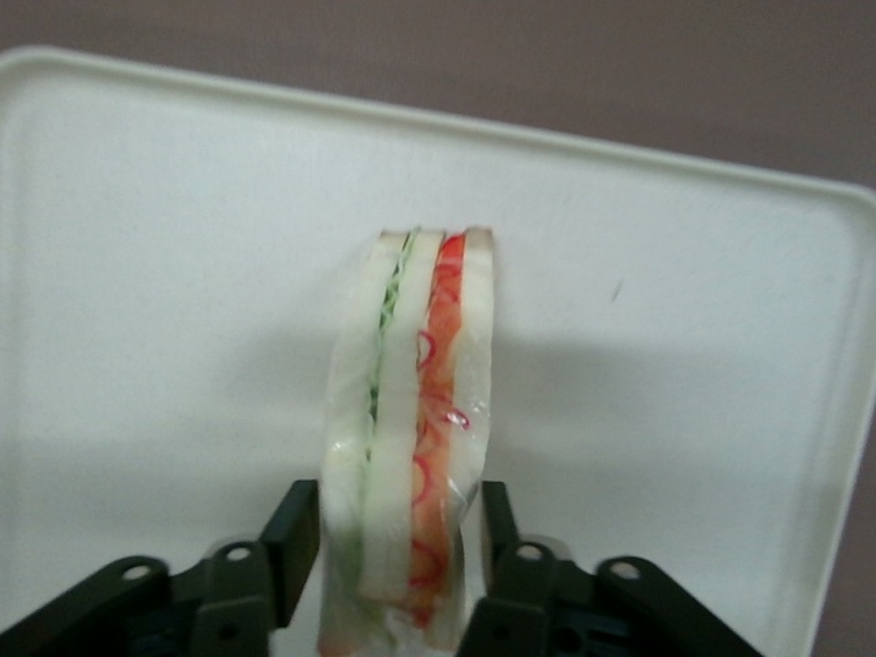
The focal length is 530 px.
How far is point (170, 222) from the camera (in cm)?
21.0
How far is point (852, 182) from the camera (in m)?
0.23
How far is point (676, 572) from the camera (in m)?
0.24
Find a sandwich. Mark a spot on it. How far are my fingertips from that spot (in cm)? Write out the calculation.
Where the fingertips would meet: pixel (402, 505), depth ≈ 16.3 cm
Sandwich: pixel (411, 438), depth ≈ 15.2 cm
Ahead = object depth - fingertip depth = 15.2 - 16.3 = -1.1 cm
Right of the fingertips ≈ 0.3 cm
Down from the fingertips ≈ -2.3 cm
Straight-line distance = √(ahead² + right² + down²) = √((-1.1)² + 0.3² + (-2.3)²) = 2.6 cm
